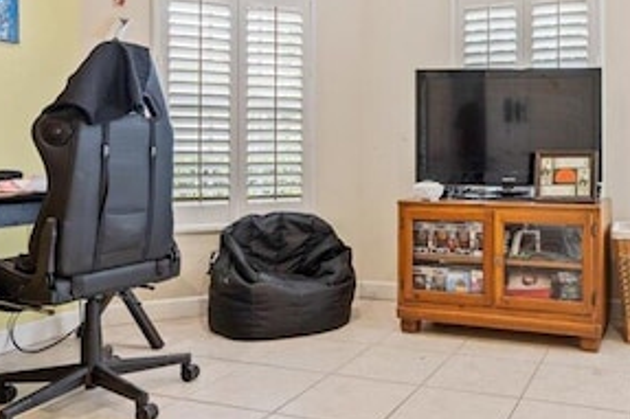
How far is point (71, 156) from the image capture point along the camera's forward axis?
7.65 feet

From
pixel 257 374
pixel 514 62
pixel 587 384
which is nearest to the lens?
pixel 587 384

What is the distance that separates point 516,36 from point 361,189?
4.75 ft

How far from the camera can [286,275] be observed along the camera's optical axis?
3742mm

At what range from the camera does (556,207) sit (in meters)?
2.95

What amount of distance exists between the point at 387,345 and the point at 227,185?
57.1 inches

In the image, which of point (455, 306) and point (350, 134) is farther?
point (350, 134)

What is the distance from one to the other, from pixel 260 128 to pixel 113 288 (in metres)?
1.68

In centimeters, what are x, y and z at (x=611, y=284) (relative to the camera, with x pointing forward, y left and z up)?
(321, -166, -43)

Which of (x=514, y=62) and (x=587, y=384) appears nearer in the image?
(x=587, y=384)

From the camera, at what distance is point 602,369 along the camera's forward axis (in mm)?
2664

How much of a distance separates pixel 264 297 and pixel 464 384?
3.96 feet

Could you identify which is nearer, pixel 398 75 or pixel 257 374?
pixel 257 374

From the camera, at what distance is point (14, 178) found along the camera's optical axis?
330 cm

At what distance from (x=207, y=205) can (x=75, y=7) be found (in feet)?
4.32

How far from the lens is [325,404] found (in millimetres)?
2557

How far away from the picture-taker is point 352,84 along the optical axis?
13.3ft

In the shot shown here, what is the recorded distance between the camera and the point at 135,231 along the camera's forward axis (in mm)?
2577

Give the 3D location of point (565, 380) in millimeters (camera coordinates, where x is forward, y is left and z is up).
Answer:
(2582, -1097, -751)

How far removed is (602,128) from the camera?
124 inches

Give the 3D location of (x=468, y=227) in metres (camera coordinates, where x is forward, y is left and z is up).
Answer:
(3.23, -0.84, -0.10)

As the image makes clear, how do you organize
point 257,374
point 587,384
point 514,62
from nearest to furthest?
point 587,384 < point 257,374 < point 514,62

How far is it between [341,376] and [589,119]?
5.86 ft
